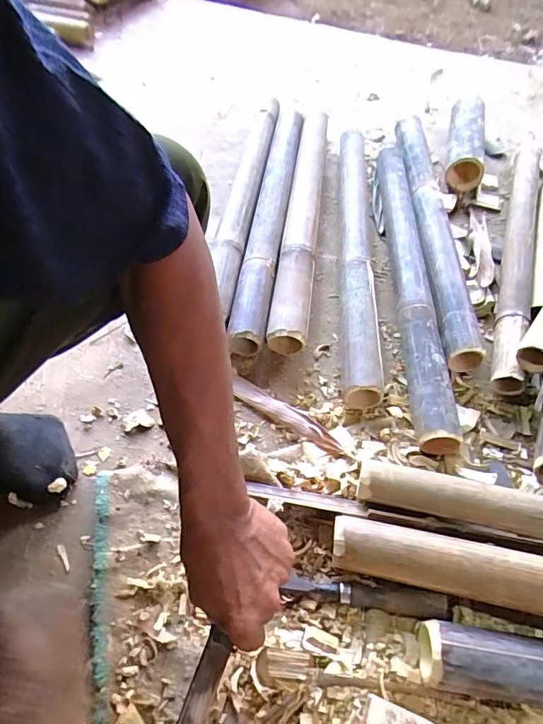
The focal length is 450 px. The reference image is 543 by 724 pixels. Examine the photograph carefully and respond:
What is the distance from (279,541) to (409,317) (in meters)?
0.39

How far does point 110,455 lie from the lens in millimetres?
570

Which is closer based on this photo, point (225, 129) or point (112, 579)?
point (112, 579)

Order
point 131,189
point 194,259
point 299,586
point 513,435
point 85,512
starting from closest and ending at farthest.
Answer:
point 131,189 → point 194,259 → point 299,586 → point 85,512 → point 513,435

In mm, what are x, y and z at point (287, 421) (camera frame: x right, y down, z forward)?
(21, 79, 595)

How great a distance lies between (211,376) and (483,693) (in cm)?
38.5

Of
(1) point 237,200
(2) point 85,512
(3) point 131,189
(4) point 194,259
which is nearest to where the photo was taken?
(3) point 131,189

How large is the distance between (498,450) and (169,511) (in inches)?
16.85

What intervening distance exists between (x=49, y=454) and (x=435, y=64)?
132.9 centimetres

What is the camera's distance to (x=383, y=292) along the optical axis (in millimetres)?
755

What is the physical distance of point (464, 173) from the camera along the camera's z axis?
85.7 centimetres

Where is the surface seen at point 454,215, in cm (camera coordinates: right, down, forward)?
(35.0, -28.1, 86.0)

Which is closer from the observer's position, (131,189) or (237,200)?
(131,189)

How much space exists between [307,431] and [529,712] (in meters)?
0.35

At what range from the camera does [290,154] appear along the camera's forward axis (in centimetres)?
86.7

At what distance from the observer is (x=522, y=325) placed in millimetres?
640

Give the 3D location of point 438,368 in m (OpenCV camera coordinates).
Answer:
(0.221, 0.008, 0.597)

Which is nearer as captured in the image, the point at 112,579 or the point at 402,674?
the point at 402,674

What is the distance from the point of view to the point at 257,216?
2.535 feet

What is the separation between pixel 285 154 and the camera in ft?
2.82

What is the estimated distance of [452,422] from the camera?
0.55 m

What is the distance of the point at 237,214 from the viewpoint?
0.74 metres

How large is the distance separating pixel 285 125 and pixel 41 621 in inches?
36.97
